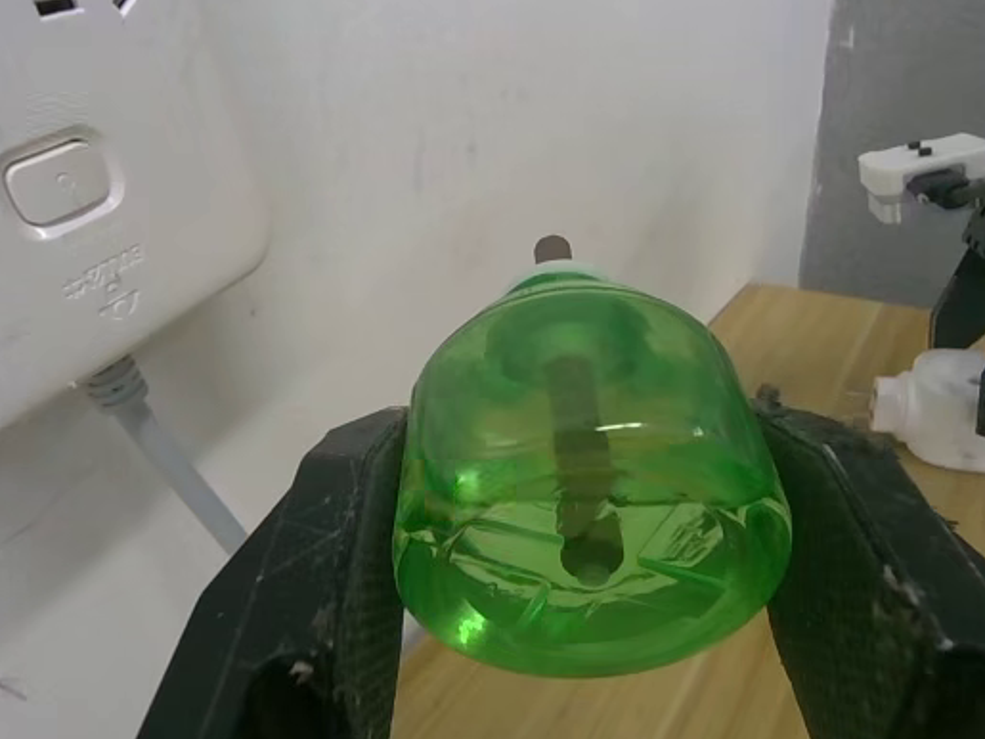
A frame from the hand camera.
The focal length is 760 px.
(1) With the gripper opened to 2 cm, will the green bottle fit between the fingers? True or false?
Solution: False.
